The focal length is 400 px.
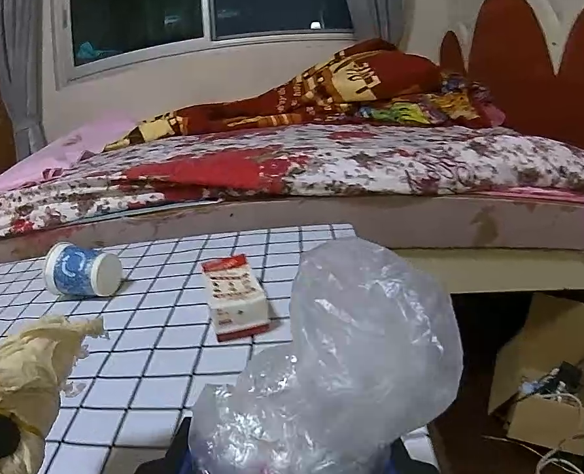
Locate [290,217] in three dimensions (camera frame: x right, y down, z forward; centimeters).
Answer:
(-0.3, -3.2, 66.2)

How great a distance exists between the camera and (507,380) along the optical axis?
75.6 centimetres

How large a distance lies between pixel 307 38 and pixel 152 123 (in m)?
1.009

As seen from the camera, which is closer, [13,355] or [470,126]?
[13,355]

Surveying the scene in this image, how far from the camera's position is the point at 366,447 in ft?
0.272

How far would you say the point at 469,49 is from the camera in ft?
4.933

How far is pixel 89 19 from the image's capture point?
6.053ft

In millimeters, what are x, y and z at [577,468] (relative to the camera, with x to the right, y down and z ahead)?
(590, 423, 555)

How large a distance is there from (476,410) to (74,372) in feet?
2.636

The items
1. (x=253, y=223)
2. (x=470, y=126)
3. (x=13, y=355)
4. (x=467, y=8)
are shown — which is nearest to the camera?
(x=13, y=355)

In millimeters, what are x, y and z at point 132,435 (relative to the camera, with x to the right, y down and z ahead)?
(-112, 133, 238)

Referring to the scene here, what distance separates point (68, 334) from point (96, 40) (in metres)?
2.320

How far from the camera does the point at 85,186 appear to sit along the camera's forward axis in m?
0.669

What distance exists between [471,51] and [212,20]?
50.55 inches

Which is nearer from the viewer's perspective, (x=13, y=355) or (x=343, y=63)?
(x=13, y=355)

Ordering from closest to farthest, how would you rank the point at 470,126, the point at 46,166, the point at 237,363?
1. the point at 237,363
2. the point at 46,166
3. the point at 470,126

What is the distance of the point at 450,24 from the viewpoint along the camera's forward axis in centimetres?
168.8

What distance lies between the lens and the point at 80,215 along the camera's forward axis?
0.657 m

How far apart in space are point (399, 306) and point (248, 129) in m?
1.339

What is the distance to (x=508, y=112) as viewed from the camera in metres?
1.229

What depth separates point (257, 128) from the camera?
1.343 metres

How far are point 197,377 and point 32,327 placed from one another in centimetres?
16.0
